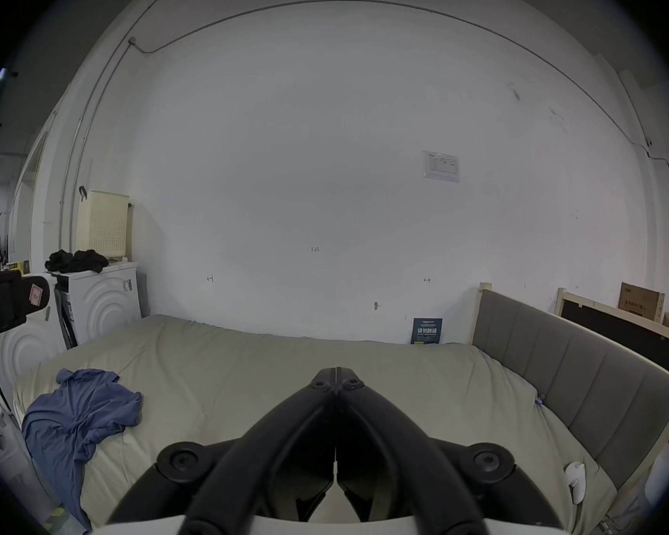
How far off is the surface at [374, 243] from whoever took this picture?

It's 113.4 centimetres away.

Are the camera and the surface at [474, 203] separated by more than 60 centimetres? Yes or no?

Yes.

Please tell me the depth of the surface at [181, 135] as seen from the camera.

Approximately 113.4 centimetres.

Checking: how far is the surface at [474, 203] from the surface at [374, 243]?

About 64.9 centimetres apart.

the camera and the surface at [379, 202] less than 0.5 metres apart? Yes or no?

No.

